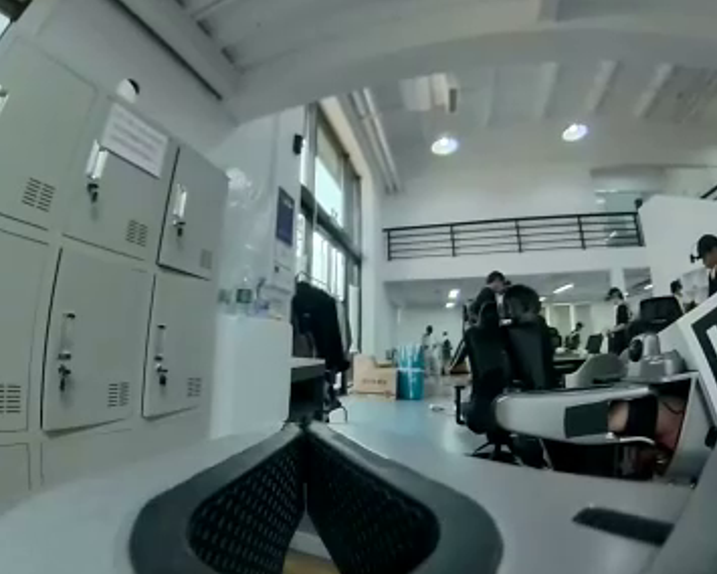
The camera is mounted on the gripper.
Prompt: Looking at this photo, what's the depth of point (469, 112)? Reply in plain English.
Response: About 4.90 m.

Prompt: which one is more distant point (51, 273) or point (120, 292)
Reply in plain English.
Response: Point (120, 292) is deeper.

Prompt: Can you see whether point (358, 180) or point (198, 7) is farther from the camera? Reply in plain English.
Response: Point (358, 180), by depth.

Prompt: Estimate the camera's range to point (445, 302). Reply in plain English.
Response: 6.27 m from the camera.

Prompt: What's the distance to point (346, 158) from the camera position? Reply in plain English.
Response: The camera is 5.58 m from point (346, 158).

